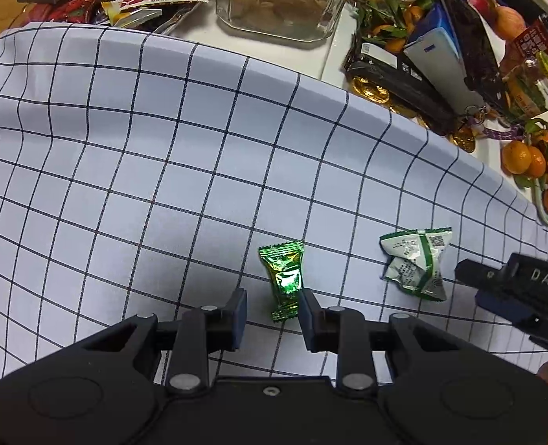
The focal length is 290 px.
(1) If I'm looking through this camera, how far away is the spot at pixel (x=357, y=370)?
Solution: around 6.3 centimetres
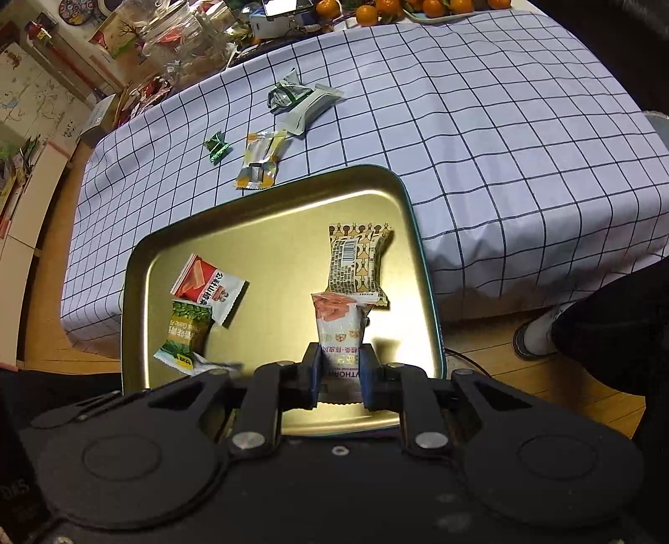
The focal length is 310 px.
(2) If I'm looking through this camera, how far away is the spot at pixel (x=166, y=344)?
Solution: around 25.8 centimetres
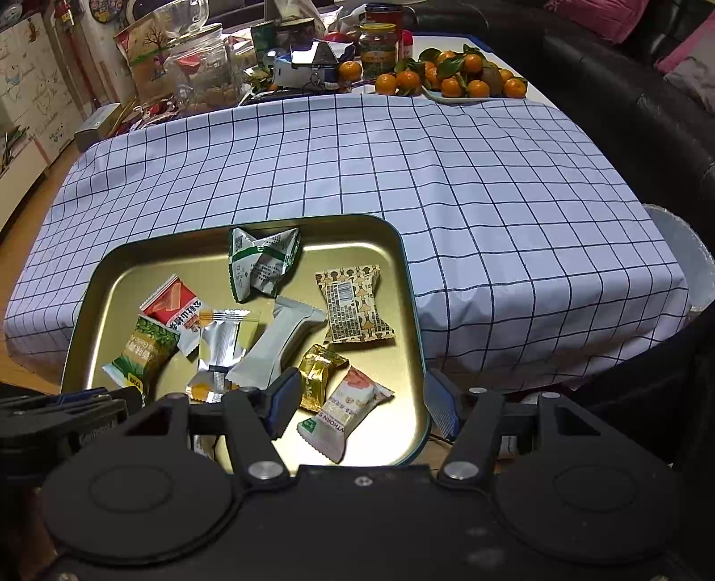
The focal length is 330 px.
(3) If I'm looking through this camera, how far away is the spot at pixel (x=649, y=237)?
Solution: around 29.3 centimetres
